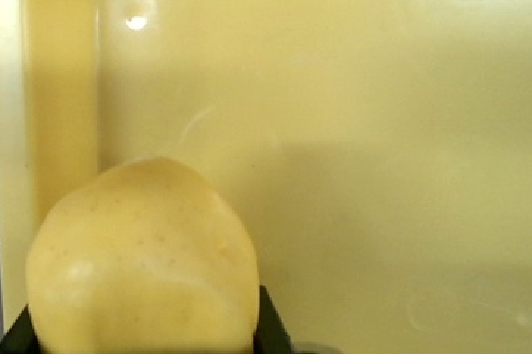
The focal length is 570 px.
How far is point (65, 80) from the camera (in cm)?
19.8
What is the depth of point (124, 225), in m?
0.128
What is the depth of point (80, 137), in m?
0.205
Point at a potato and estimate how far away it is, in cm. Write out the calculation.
Pixel: (141, 316)
Endpoints: (30, 313), (257, 313)
Apparent span = 257 − 30 = 227 px
Actual span ≈ 5.2 cm
Depth = focal length × actual span ÷ apparent span = 570 × 5.2 ÷ 227 = 13.1 cm
